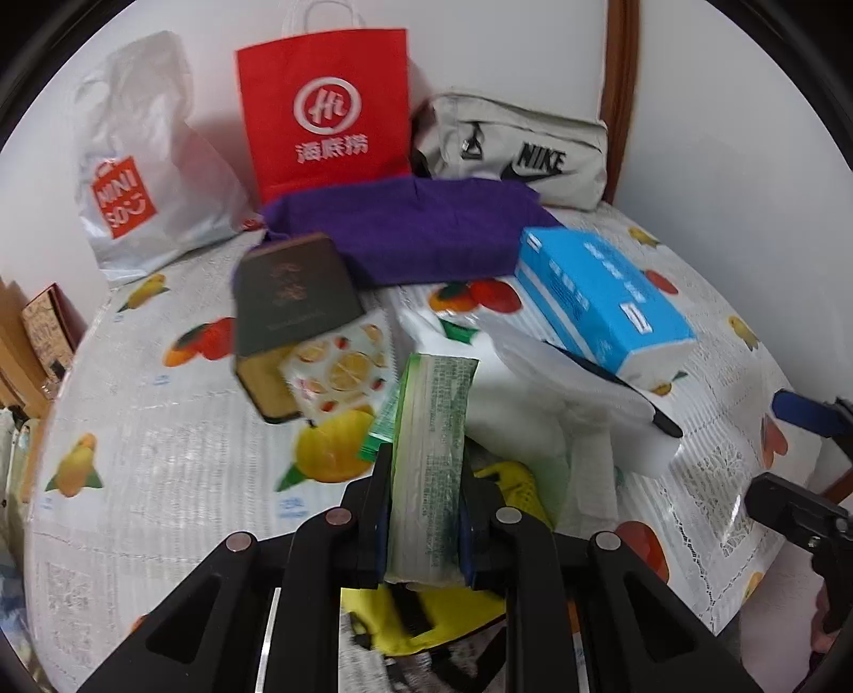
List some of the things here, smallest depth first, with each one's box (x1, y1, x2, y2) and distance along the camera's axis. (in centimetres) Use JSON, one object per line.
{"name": "yellow black bag", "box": [341, 462, 550, 657], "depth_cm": 10.8}
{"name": "white plastic bag", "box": [467, 315, 681, 478], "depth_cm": 14.3}
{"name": "fruit print packet", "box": [280, 308, 397, 424], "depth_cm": 17.9}
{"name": "dark brown box", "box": [234, 233, 364, 423], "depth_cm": 18.0}
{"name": "blue white box", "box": [516, 228, 696, 390], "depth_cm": 19.0}
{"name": "purple cloth", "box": [263, 176, 560, 288], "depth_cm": 35.2}
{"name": "white Nike bag", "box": [415, 92, 607, 210], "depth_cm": 39.0}

